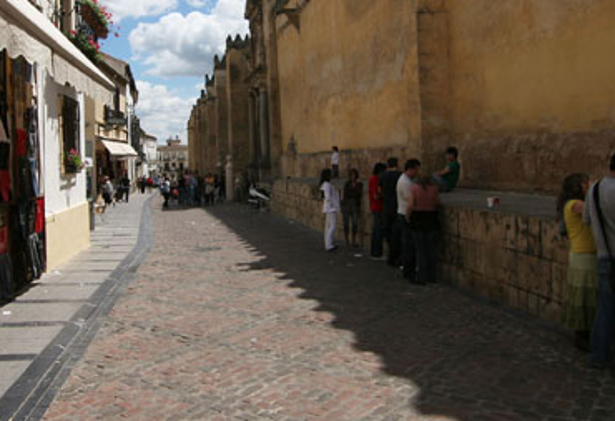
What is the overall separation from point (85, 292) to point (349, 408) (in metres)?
4.89

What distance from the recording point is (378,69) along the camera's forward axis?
13636 millimetres

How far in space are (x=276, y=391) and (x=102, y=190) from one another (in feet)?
85.9

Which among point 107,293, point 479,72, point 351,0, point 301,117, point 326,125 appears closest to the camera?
point 107,293

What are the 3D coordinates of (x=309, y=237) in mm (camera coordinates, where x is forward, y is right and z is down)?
(14014, 31, 586)

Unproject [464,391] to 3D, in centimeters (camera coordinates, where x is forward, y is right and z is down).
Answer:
(436, 104, 121)

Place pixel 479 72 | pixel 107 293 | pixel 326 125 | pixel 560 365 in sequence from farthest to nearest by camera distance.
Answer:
1. pixel 326 125
2. pixel 479 72
3. pixel 107 293
4. pixel 560 365

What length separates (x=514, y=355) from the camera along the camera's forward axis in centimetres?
519

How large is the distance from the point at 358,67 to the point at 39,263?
9.23 m

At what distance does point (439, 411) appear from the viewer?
13.2 feet

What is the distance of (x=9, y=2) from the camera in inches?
194

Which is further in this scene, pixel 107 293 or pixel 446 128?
pixel 446 128

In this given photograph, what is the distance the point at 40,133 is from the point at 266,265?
418 cm

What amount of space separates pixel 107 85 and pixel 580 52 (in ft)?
21.9

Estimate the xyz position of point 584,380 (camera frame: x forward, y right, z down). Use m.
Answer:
(4.58, 1.90, 1.16)

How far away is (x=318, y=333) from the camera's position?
5854 mm

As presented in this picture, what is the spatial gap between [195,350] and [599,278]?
323 centimetres

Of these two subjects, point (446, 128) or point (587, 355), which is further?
point (446, 128)

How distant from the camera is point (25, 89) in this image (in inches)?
324

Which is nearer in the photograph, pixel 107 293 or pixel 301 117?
pixel 107 293

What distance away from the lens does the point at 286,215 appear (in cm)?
1875

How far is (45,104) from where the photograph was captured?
957 cm

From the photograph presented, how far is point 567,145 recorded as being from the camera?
26.2ft
